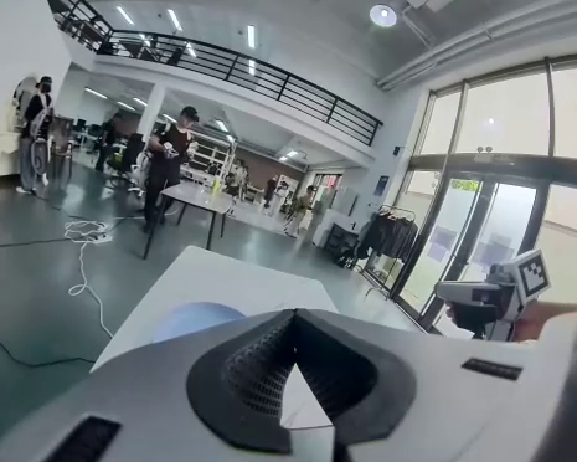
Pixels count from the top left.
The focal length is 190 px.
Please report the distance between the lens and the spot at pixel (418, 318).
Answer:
roughly 8.5 ft
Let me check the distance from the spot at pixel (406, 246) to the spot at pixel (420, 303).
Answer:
roughly 3.5 ft
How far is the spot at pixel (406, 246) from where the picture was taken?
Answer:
roughly 10.3 ft
